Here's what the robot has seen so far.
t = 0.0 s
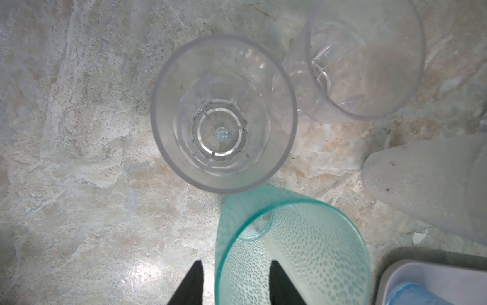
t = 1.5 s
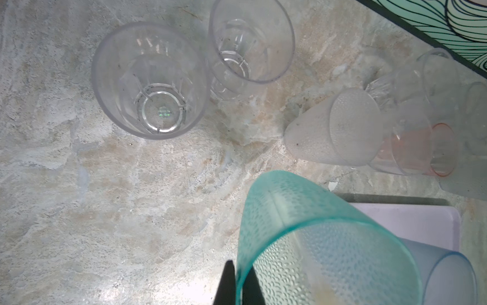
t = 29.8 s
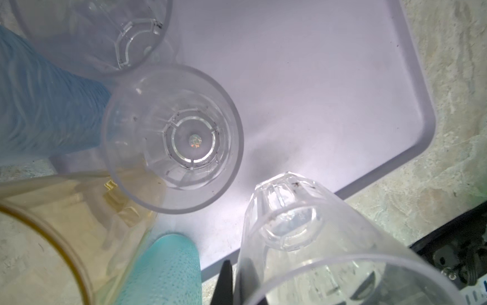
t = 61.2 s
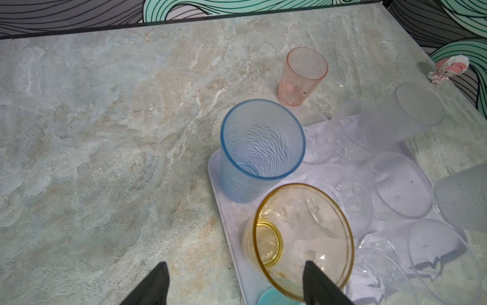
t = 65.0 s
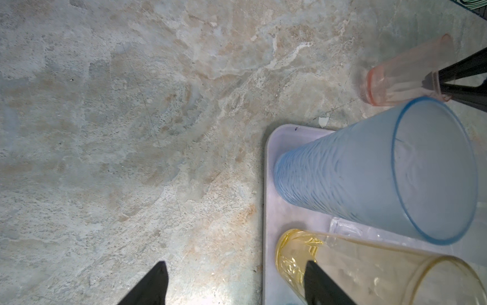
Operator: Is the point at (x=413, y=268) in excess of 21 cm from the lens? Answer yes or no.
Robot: no
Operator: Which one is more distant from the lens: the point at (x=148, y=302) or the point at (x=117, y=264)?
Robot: the point at (x=117, y=264)
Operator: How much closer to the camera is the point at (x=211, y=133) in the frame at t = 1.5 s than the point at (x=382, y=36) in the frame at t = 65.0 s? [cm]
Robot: 10.8 cm
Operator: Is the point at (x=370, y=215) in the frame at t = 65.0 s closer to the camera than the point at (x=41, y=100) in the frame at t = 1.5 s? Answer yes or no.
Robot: yes
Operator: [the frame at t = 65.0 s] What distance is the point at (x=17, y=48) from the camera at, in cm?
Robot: 16.6 cm
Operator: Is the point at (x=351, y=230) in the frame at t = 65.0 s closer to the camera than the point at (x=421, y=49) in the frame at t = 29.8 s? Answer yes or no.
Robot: no
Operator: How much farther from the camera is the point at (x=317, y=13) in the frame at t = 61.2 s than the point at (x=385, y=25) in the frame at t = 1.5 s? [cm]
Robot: 17.3 cm
